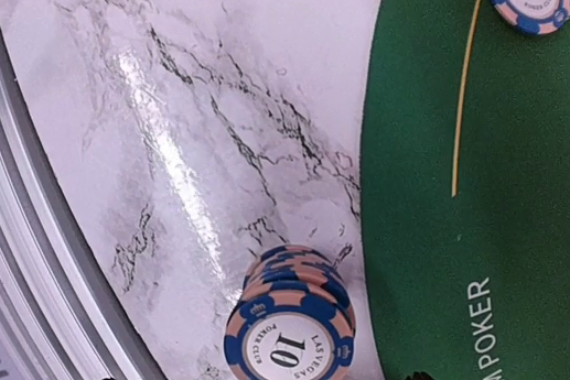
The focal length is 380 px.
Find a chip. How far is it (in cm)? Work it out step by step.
Pixel: (288, 339)
Edges: (224, 344), (353, 344)
Span in pixels = 353 - 224 = 129 px
True span ~ 3.9 cm
Depth = focal length * true span / span in pixels = 380 * 3.9 / 129 = 11.5 cm
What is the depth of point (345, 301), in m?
0.11
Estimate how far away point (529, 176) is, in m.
0.13
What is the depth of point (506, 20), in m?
0.11
